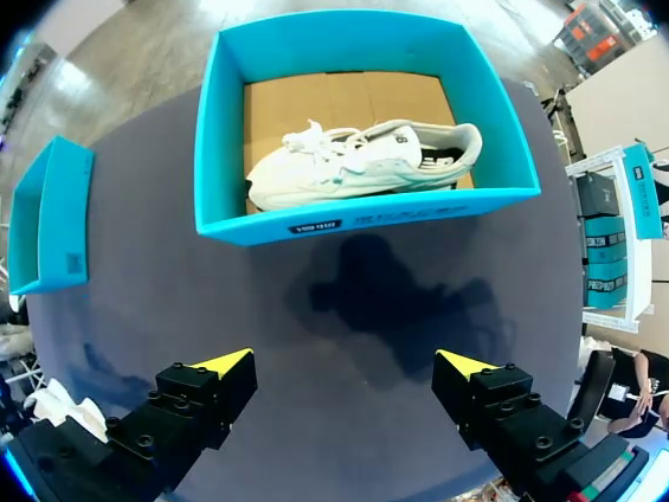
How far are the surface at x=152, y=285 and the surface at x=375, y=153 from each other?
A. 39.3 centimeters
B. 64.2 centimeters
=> A
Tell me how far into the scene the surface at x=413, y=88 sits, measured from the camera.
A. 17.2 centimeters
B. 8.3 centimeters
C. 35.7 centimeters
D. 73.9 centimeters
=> C
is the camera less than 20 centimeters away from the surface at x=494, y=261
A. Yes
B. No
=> B
